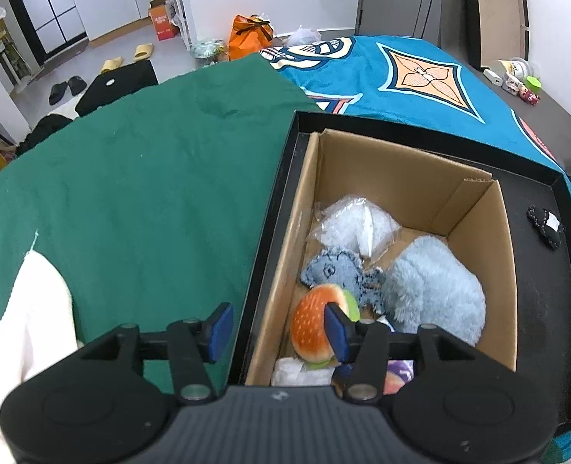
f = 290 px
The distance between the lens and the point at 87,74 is 133.8 centimetres.
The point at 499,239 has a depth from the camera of 15.7 centimetres.
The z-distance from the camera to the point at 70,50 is 167.9 centimetres.
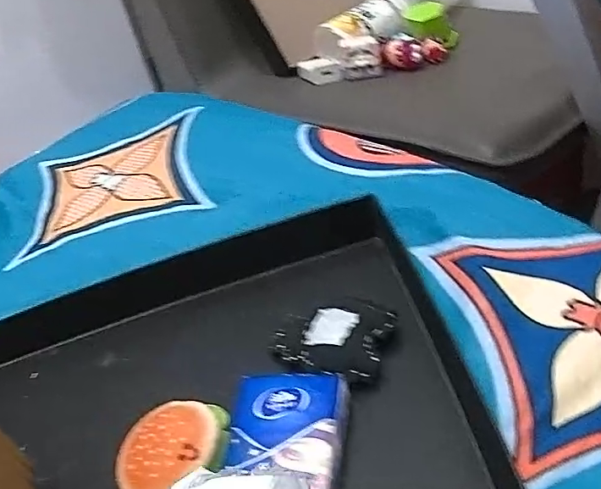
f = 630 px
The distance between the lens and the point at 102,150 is 60.9 centimetres.
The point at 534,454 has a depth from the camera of 25.8 centimetres.
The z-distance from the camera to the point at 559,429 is 26.5 centimetres.
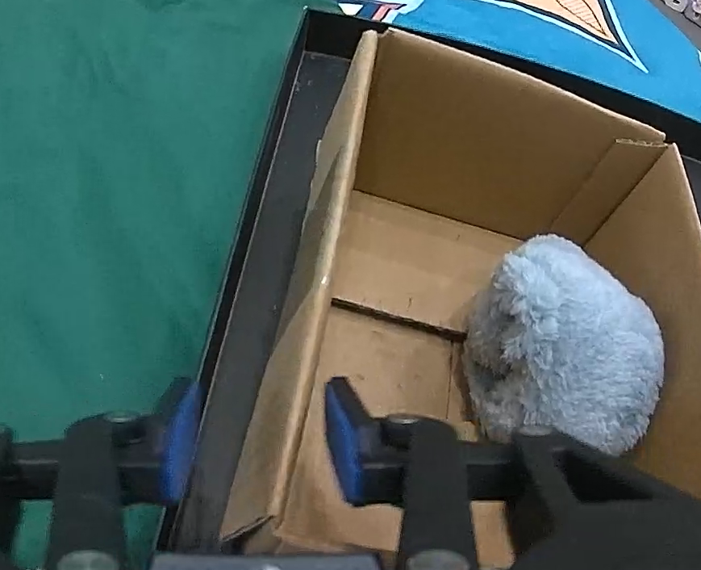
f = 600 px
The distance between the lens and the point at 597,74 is 43.0 centimetres.
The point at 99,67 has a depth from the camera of 31.9 centimetres.
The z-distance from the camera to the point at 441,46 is 22.8 centimetres.
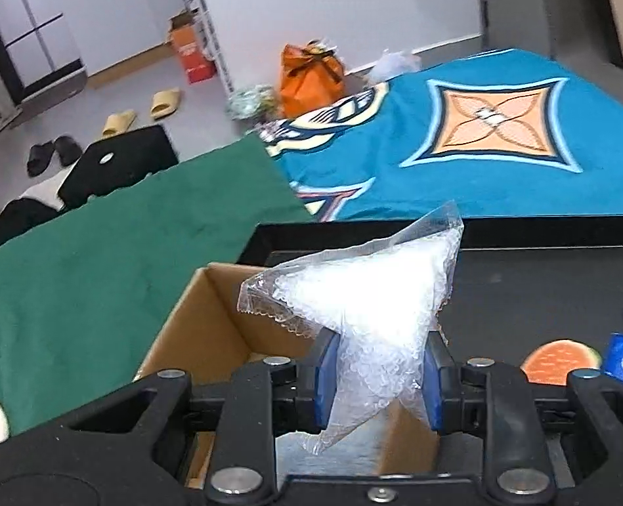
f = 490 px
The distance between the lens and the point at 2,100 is 260.6 centimetres.
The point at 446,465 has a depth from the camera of 27.2 centimetres.
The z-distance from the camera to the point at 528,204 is 40.7 centimetres.
